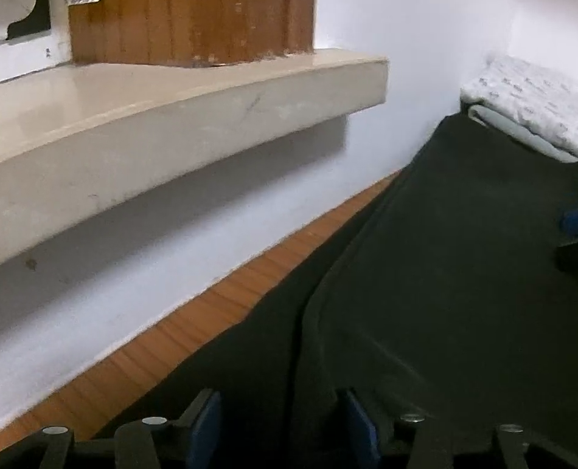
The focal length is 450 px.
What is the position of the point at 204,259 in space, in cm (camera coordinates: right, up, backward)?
(-4.1, -1.1, -21.6)

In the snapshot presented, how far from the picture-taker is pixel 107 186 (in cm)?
11.4

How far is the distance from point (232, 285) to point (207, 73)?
115mm

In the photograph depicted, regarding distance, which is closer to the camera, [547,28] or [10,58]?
[10,58]

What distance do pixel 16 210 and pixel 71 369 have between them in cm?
9.8

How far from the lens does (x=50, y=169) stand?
0.10 metres

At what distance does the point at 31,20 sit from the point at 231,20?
115mm

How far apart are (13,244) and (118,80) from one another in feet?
0.27

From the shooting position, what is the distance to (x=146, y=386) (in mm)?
173

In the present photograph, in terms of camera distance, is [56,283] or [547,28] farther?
[547,28]

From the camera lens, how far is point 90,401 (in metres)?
0.16

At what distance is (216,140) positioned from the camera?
0.14 m

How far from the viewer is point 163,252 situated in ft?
0.64

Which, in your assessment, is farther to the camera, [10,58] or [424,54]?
[424,54]

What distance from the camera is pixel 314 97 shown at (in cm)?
18.0

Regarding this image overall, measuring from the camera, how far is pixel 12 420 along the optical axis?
14.4 cm

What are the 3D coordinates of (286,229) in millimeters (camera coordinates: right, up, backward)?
(-1, 3, -267)

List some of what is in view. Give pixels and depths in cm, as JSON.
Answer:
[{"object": "wooden bench", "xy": [214, 303], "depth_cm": 22.0}]
